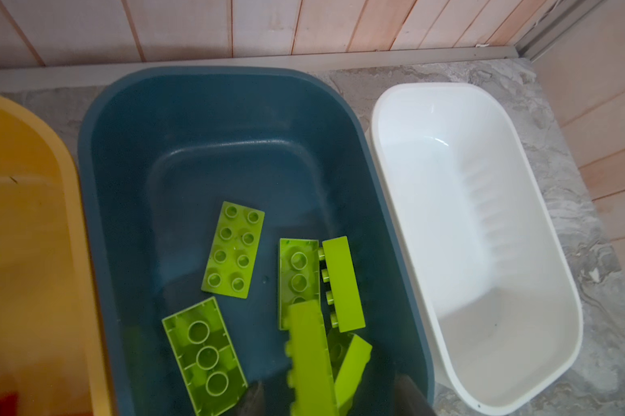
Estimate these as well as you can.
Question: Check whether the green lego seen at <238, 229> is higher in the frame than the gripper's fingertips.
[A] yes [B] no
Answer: A

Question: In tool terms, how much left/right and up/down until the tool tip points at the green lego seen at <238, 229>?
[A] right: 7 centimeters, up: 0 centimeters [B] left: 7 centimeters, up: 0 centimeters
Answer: B

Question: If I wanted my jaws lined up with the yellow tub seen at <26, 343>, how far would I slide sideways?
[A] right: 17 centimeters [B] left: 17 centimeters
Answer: B

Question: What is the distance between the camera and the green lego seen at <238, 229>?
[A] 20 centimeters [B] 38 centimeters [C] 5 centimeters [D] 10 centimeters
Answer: A

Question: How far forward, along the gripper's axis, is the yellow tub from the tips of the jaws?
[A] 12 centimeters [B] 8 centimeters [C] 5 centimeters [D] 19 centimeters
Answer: C

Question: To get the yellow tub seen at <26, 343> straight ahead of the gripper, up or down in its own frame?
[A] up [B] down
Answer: B

